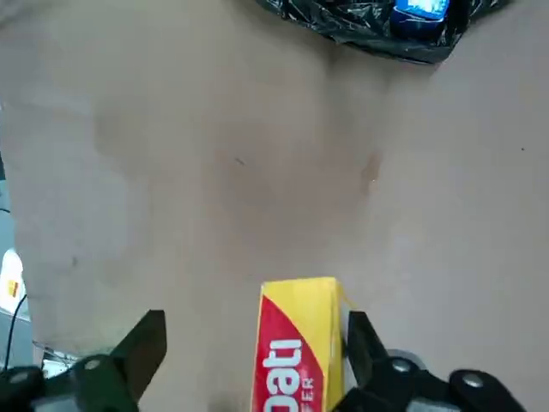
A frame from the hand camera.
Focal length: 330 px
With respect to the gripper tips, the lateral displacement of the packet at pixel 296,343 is 1.7 centimetres to the right.
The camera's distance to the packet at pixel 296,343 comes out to 13.3 centimetres.
